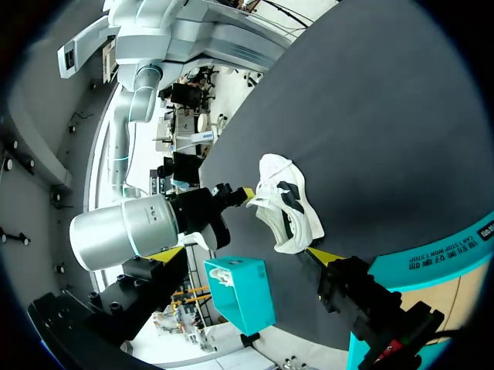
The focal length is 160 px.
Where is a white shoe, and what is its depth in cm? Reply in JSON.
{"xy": [285, 210], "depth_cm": 35.6}
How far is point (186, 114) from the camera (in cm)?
337.6
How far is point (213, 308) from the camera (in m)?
2.75
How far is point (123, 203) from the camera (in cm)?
20.3
